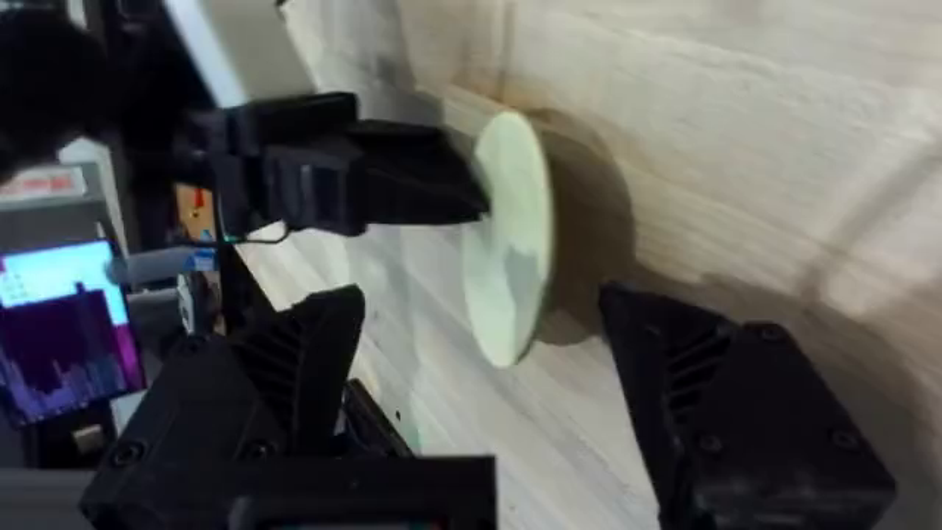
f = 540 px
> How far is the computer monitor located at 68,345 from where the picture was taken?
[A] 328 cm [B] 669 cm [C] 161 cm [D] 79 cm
C
